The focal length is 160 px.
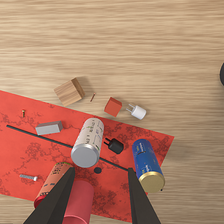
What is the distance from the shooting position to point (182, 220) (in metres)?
0.524

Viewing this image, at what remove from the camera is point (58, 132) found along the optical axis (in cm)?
42.3

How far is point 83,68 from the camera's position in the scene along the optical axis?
0.365 metres

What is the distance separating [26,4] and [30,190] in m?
0.504

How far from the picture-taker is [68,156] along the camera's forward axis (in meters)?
0.448

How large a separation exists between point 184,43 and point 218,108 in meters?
0.183

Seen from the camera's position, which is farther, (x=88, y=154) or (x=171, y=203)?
(x=171, y=203)

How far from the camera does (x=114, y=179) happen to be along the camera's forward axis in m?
0.472

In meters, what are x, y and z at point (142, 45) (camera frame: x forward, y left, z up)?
(0.345, -0.068, 0.146)

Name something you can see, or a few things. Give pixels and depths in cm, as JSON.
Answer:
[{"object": "charger", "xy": [137, 112], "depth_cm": 37.3}, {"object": "bolt", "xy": [93, 97], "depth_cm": 38.4}, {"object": "block", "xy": [49, 127], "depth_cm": 39.1}, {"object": "plug", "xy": [114, 145], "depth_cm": 39.8}, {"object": "can", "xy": [88, 143], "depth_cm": 28.4}, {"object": "cube", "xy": [70, 92], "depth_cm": 33.9}]

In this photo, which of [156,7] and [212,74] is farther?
[212,74]

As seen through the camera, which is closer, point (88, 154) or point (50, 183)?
point (88, 154)

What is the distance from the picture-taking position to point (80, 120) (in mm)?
409

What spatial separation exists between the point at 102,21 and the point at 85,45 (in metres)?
0.061

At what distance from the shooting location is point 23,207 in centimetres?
52.0

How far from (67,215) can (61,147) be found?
0.166 meters

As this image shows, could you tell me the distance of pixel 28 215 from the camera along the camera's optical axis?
533 mm

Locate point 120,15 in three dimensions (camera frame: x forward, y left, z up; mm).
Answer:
(326, -17, 201)
